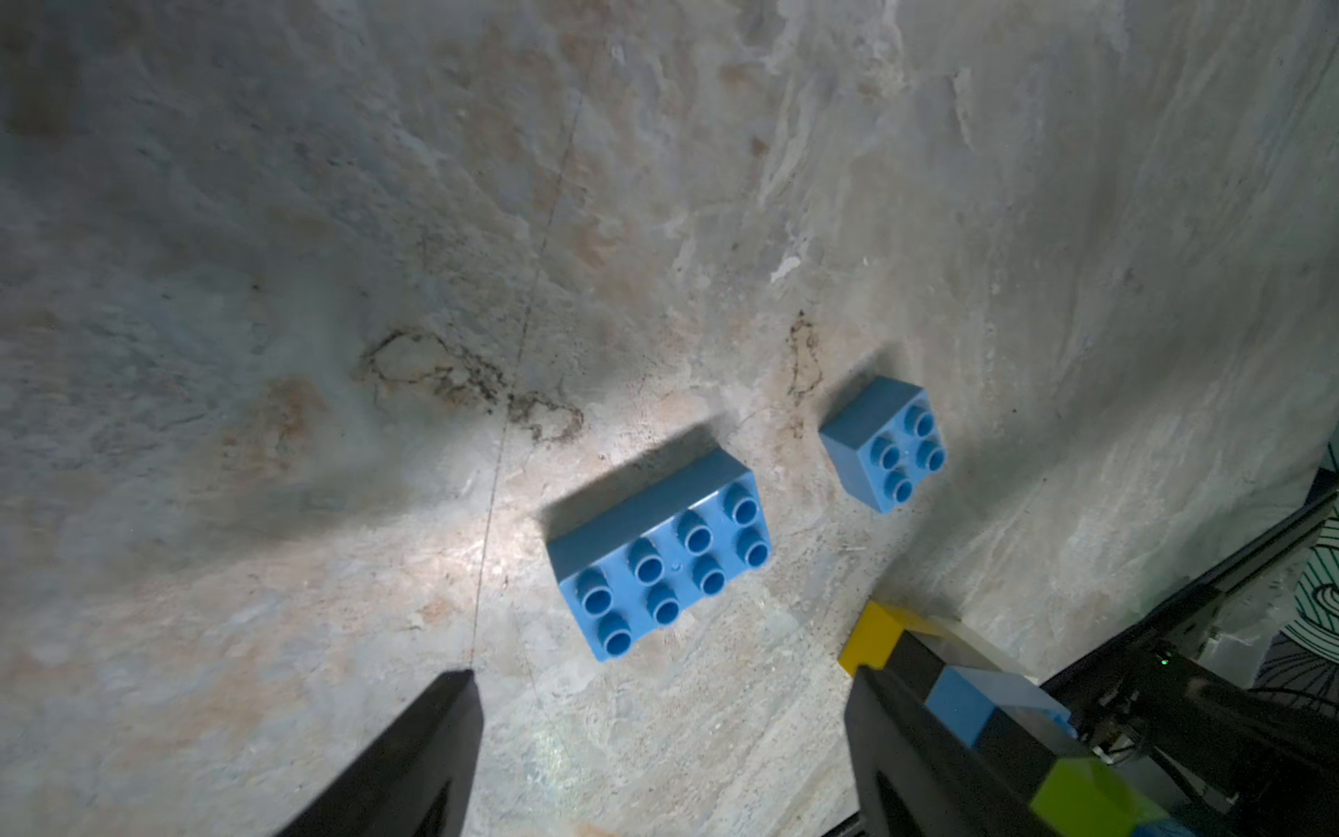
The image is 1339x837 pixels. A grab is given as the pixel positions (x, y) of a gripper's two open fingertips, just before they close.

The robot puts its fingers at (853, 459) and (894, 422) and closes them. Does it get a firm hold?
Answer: No

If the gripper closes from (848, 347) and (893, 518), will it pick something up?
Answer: Yes

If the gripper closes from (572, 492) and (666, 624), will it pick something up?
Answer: Yes

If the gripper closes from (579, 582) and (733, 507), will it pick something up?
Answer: No

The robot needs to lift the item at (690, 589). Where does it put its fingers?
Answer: [[642, 445], [676, 626]]

